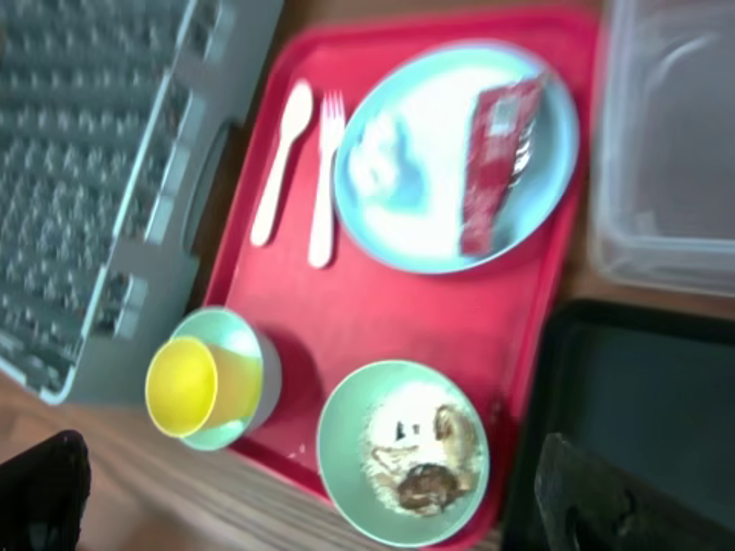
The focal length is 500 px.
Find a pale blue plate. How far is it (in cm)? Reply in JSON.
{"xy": [403, 224], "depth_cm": 40.4}
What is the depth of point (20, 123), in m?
0.691
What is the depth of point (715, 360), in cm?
28.7
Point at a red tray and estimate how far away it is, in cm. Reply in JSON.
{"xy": [339, 314], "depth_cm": 42.2}
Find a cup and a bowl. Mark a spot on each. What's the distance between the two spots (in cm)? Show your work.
Cup: at (202, 377), depth ≈ 40.9 cm
Bowl: at (339, 444), depth ≈ 36.9 cm
Difference in the image plane ≈ 11.8 cm
Depth difference = 40.9 − 36.9 = 4.0 cm
Straight-line distance = √(difference in the image plane² + depth difference²) = √(11.8² + 4.0²) = 12.5 cm
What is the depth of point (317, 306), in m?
0.435
